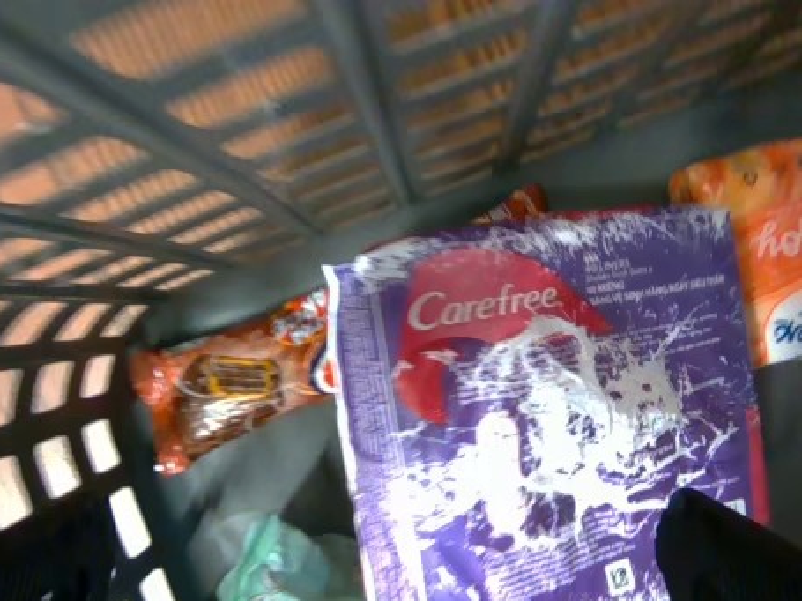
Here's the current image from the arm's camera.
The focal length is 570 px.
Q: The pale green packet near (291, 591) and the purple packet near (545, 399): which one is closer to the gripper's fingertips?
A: The purple packet.
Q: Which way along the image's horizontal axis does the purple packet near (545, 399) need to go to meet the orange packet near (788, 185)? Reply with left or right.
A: Right.
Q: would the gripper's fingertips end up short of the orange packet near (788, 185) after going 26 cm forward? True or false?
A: False.
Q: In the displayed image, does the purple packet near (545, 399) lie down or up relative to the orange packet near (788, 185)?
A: Down.
